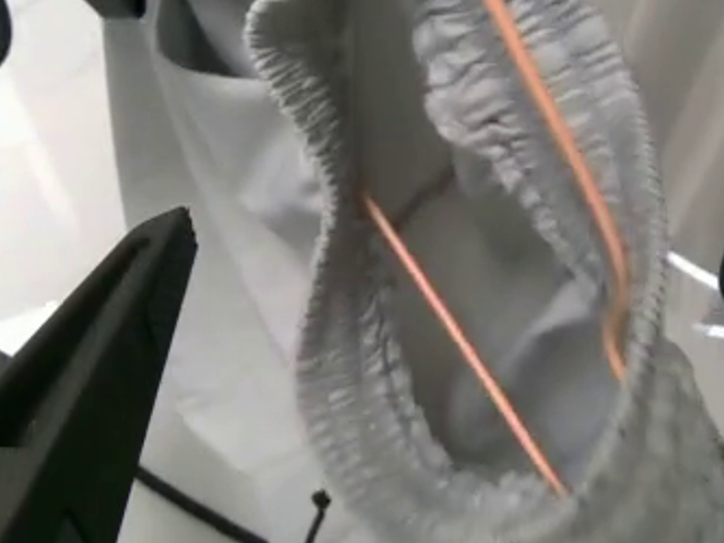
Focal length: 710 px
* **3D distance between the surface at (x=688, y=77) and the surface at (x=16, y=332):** 1.34 m.
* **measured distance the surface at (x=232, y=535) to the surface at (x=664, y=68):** 1.14 m.
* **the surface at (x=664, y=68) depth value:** 1.31 m.
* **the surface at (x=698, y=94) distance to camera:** 1.28 m.
